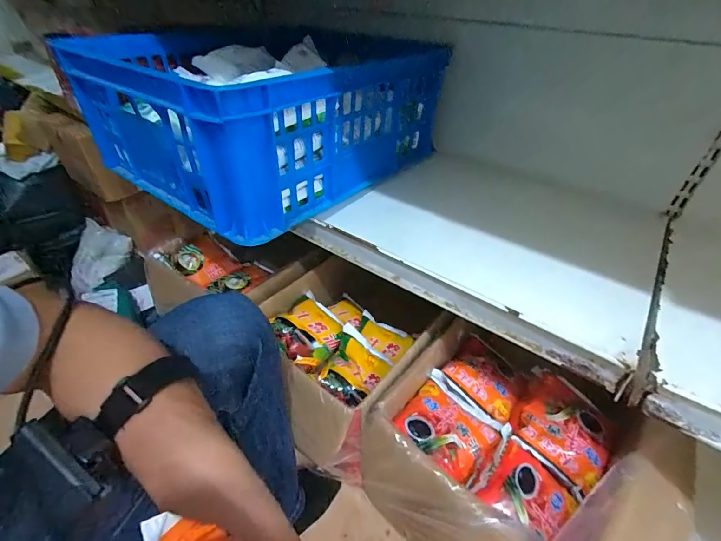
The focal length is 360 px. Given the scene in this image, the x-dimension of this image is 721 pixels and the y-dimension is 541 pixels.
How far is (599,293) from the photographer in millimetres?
424

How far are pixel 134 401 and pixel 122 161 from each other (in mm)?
464

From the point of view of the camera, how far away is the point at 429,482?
39.6cm

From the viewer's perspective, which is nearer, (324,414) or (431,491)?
(431,491)

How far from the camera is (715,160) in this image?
498mm

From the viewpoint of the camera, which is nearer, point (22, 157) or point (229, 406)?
point (229, 406)

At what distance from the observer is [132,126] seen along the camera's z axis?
50.3 centimetres

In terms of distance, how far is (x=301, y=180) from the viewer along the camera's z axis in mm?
482

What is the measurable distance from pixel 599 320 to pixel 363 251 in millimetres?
284

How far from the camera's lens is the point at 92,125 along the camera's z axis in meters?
0.55

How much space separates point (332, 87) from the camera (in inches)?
16.88

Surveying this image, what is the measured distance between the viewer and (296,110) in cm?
40.5

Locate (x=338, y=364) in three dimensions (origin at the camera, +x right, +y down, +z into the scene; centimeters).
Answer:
(-3.4, 14.7, 56.2)

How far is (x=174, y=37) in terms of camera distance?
0.65m

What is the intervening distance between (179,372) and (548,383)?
1.643ft

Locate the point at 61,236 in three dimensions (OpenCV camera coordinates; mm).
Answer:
(-917, -103, 1106)

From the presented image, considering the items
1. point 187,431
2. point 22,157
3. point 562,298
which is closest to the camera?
point 187,431

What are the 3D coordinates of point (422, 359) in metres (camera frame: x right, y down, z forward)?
(0.088, 0.126, 0.509)

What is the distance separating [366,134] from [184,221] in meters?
0.73

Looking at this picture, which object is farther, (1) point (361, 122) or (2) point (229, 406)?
(1) point (361, 122)

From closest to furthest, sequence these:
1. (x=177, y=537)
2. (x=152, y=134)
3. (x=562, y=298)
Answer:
(x=177, y=537)
(x=562, y=298)
(x=152, y=134)

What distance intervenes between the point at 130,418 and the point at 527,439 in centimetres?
44.9

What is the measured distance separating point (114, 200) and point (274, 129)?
2.862 feet
